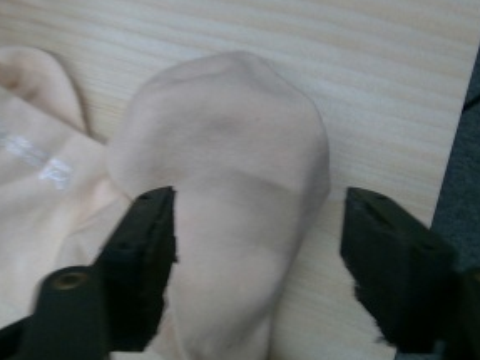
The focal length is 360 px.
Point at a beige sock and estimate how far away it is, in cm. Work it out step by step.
Location: (221, 136)
Edges: (194, 61), (267, 351)
Span in the image = √((267 − 194)² + (351 − 61)²) = 299 px
Physical span ≈ 13.6 cm
Depth = focal length × physical span / span in the image = 360 × 13.6 / 299 = 16.4 cm
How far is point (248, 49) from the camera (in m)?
0.17
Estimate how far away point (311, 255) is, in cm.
16.1
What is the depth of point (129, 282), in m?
0.07
